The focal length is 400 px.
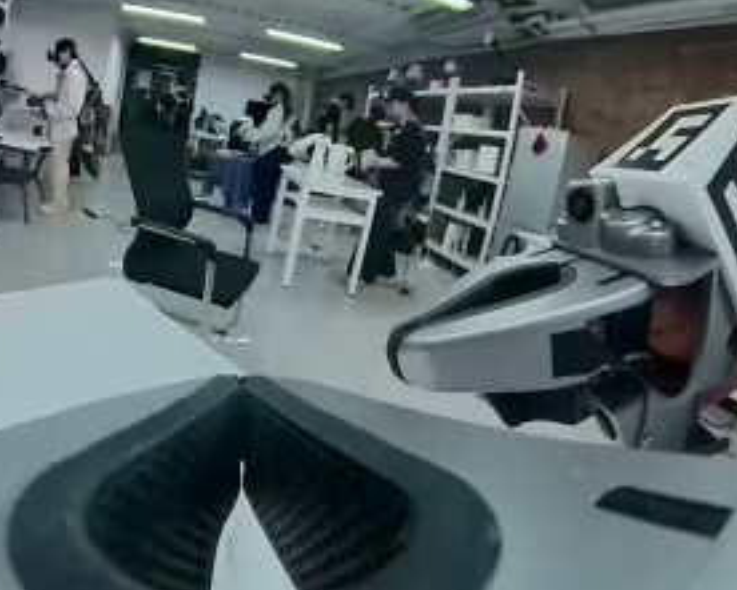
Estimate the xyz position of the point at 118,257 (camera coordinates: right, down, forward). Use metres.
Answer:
(-1.699, -0.190, 2.437)

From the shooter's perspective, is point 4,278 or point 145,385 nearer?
point 145,385

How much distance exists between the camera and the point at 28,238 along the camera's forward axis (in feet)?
7.110

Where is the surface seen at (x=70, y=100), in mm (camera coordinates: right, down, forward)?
(-2431, -1551, 2449)

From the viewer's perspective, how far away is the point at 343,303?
2.977 m

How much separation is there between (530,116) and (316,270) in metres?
2.893

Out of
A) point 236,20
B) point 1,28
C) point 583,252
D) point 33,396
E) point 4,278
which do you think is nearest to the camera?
point 583,252

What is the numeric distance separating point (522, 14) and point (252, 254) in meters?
3.632

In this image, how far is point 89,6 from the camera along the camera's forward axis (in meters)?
3.230

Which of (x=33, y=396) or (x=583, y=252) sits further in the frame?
(x=33, y=396)

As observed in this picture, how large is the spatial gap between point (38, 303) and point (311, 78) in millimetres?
5246

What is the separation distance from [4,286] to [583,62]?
5.129m

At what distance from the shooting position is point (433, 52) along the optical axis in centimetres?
492.5

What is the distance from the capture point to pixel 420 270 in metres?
4.250

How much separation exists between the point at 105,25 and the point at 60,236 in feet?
10.362

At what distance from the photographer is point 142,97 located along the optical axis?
396.3 centimetres

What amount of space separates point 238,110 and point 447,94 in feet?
8.551

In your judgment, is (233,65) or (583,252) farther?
(233,65)

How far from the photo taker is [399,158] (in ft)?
10.086

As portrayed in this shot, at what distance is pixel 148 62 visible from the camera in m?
3.838

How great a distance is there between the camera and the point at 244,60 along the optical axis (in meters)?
4.362

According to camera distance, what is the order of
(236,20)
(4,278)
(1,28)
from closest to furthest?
(4,278)
(1,28)
(236,20)

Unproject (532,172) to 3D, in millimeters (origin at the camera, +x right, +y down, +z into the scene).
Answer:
(1500, -1015, 3567)
